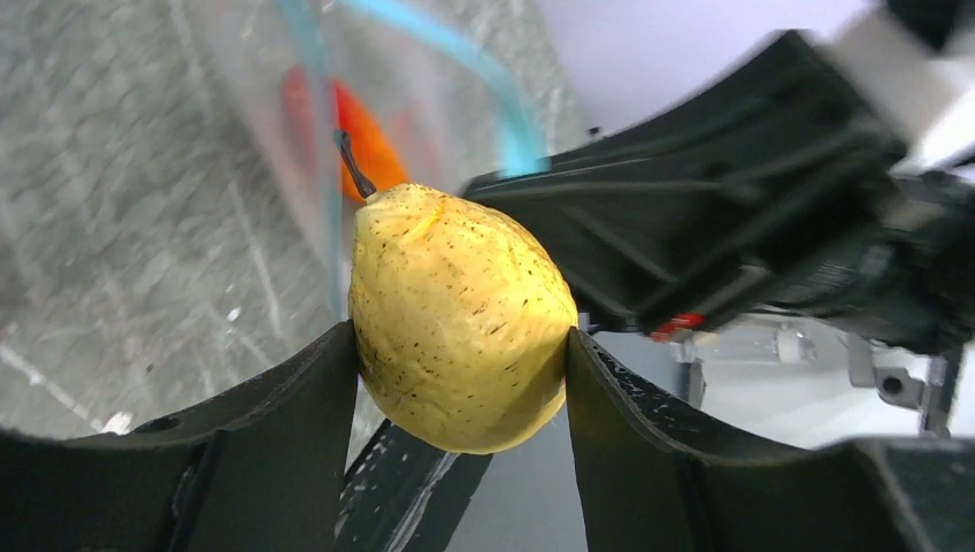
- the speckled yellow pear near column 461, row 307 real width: 6.0 cm
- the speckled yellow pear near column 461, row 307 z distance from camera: 12.5 cm
